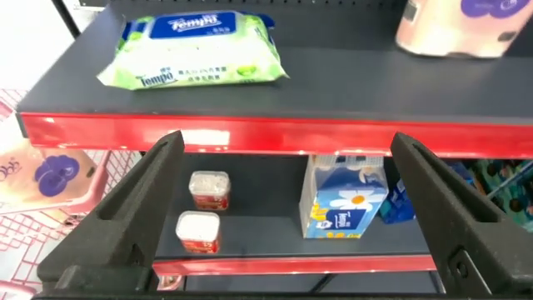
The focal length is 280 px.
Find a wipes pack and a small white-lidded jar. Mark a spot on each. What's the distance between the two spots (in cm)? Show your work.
Wipes pack: at (210, 47), depth ≈ 29.3 cm
Small white-lidded jar: at (198, 223), depth ≈ 57.2 cm
Difference across the image ≈ 27.7 cm
Depth difference = 57.2 - 29.3 = 27.9 cm
Total distance = √(difference across the image² + depth difference²) = √(27.7² + 27.9²) = 39.3 cm
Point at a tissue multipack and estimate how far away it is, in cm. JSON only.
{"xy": [345, 191], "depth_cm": 50.2}
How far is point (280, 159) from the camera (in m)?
0.796
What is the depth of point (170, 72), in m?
0.296
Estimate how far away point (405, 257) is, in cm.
63.0
